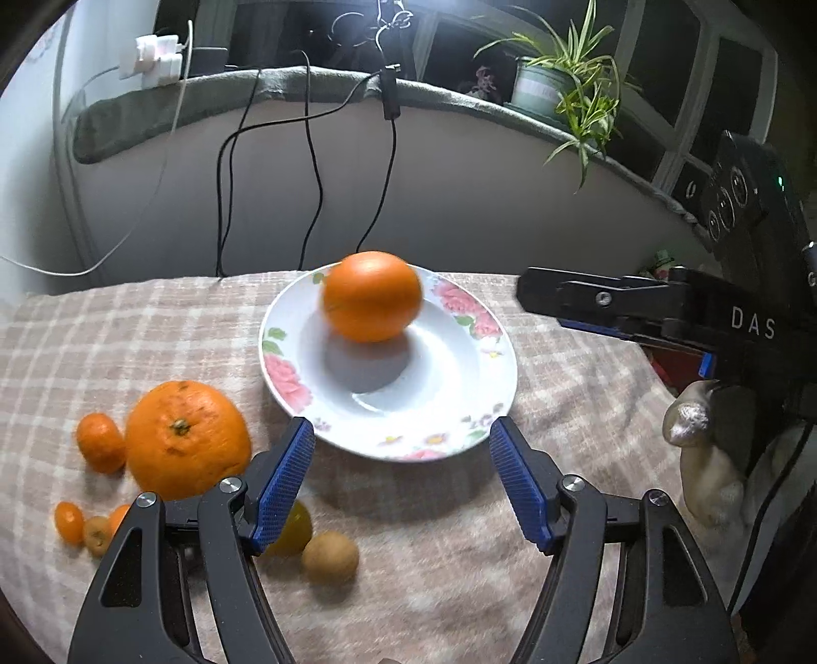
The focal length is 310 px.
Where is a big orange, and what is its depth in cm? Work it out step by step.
Position in the image: (373, 291)
Opposite edges: (322, 296), (422, 296)
Span in the image = 422 - 322 = 100 px
Real span: about 6.8 cm
Depth = focal length * real span / span in the image = 310 * 6.8 / 100 = 21.1 cm
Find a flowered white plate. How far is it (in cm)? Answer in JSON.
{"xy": [424, 395], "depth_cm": 21.5}
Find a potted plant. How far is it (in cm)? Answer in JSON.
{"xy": [562, 97], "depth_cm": 26.2}
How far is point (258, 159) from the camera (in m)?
0.311
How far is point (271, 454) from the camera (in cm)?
8.8
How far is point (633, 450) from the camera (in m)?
0.217
